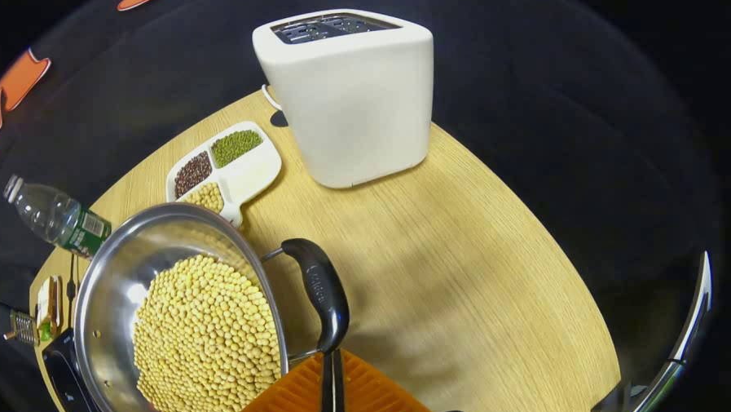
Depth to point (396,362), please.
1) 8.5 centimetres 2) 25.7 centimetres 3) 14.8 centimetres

3

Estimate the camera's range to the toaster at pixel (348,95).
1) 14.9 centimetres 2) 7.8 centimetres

1

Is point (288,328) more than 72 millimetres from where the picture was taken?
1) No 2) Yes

2

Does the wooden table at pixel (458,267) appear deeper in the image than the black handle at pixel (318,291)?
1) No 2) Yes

2

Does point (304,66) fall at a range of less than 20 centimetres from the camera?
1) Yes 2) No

1

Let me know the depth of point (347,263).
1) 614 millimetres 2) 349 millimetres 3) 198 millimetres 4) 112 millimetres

3

